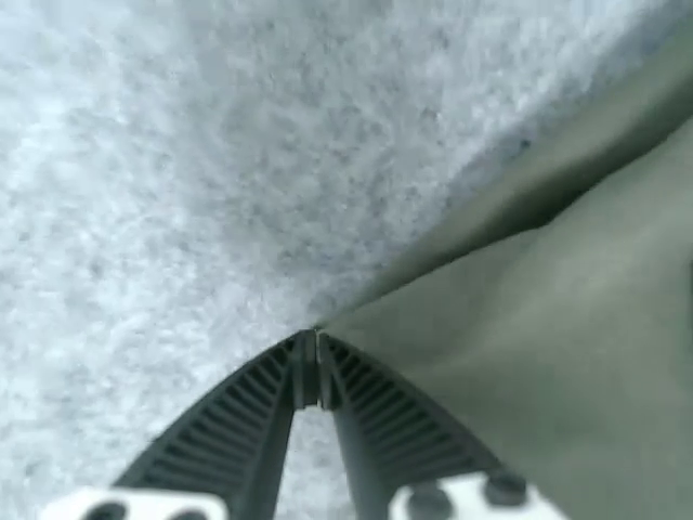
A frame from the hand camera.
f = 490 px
Query: At what distance from the camera does the spot at 50,457 appear? Use centimetres. No need to be exact.
Result: Roughly 17 centimeters
Query: distance camera the spot at 355,157
Use centimetres. No need to be exact.
Result: Roughly 14 centimeters
Query: Depth to the spot at 203,443, please. Use centimetres. No need to be exact.
Result: Roughly 9 centimeters
Query: What is the depth value of the spot at 14,485? Use centimetres. No need to be exact.
Result: Roughly 17 centimeters
Query: How distant is the spot at 50,457 from the spot at 452,42? Use centimetres. No need to be exact.
Result: Roughly 18 centimeters
Query: What's the distance from my viewpoint to the spot at 223,306? Use centimetres. No need to be exact.
Result: Roughly 15 centimeters
Query: What's the depth of the spot at 341,173 in this frame? Use centimetres. No need to be exact.
Result: Roughly 14 centimeters
